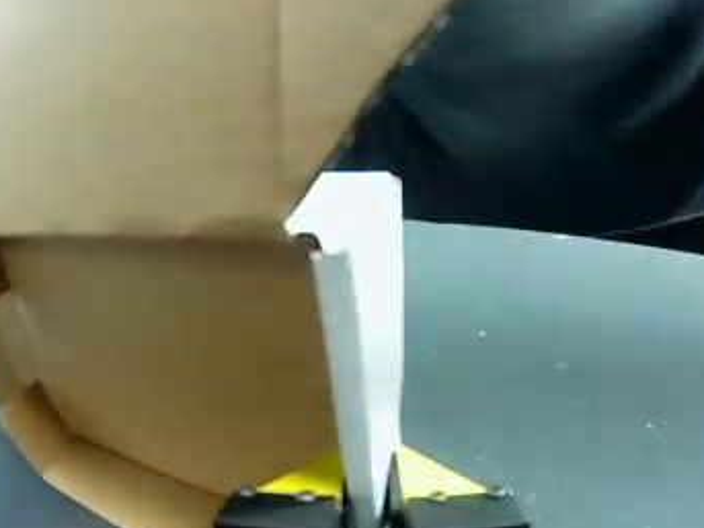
How far away does pixel (79, 487) sit from the point where this was shot? Tell me briefly.
Answer: From the viewpoint of this photo, pixel (79, 487) is 16.6 cm away.
How far away does pixel (411, 438) sit from the point where this was shot? Tell me briefly.
Answer: From the viewpoint of this photo, pixel (411, 438) is 20.1 cm away.
How far away does pixel (436, 428) sit from the point where this was shot? Tell me briefly.
Answer: From the viewpoint of this photo, pixel (436, 428) is 20.7 cm away.
How far away does pixel (503, 372) sit from the point where this was shot? Tell me briefly.
Answer: From the viewpoint of this photo, pixel (503, 372) is 24.6 cm away.
How far away does pixel (358, 395) sit from the point where this was shot? Tell me briefly.
Answer: From the viewpoint of this photo, pixel (358, 395) is 7.4 cm away.
How far away does pixel (639, 395) sit from the point where this was shot? Tell me briefly.
Answer: From the viewpoint of this photo, pixel (639, 395) is 20.1 cm away.
What's the depth of pixel (224, 272) in this frame? Tell me briefly.
Answer: From the viewpoint of this photo, pixel (224, 272) is 10.7 cm away.
